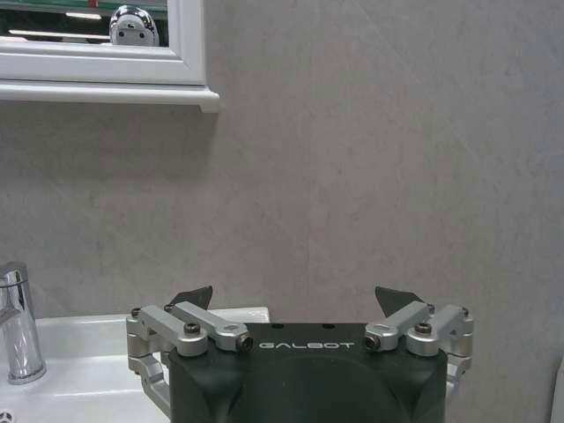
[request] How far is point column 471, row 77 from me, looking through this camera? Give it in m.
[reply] 0.656 m
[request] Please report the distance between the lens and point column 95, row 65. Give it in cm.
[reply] 45.9 cm
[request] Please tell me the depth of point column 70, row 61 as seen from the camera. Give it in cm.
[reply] 45.4 cm
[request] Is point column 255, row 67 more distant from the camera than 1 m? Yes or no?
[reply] no
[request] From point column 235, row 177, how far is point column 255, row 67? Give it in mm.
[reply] 196 mm
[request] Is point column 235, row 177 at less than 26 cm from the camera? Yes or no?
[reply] no
